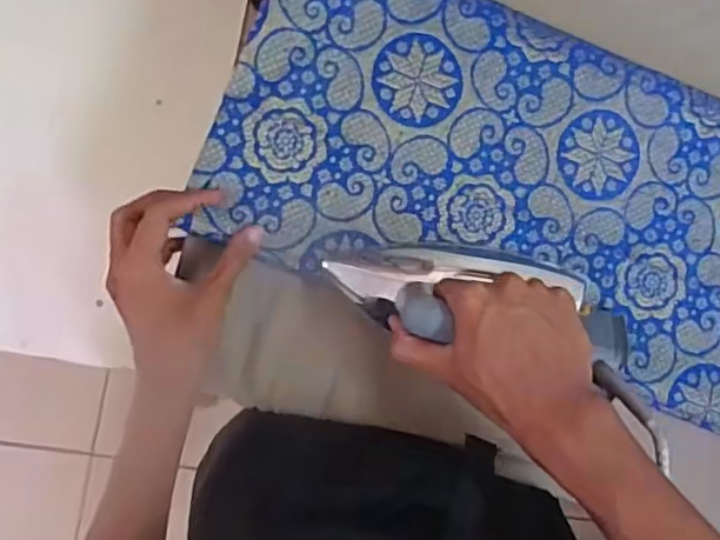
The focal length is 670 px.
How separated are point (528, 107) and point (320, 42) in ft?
0.542

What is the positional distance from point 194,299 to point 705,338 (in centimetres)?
40.2

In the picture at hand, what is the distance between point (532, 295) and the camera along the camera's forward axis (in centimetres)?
41.3

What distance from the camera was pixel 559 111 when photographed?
1.663 feet

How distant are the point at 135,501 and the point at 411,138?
12.25 inches

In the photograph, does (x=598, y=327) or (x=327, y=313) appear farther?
(x=327, y=313)

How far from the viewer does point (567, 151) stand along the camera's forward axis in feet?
1.682

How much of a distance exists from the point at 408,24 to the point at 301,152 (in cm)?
12.6

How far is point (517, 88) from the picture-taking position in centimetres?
50.5

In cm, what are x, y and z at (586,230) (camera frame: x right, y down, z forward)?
(18.4, -3.3, 52.1)

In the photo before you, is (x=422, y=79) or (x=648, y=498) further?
(x=422, y=79)

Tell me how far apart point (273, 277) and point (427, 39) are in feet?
0.712

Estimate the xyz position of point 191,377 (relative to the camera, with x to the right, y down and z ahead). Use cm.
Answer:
(-10.9, 7.0, 47.4)

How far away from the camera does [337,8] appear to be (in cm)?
49.7

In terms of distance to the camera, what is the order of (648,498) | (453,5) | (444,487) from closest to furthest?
(648,498), (444,487), (453,5)

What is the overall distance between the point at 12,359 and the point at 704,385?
146.0 cm

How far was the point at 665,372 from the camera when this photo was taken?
0.524 m

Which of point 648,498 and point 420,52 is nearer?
point 648,498

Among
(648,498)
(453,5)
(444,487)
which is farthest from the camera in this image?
(453,5)

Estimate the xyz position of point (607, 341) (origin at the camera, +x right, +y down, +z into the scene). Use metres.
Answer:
(0.177, 0.050, 0.459)

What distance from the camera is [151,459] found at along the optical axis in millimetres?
464

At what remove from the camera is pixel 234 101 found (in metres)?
0.505

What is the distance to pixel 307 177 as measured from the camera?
20.24 inches
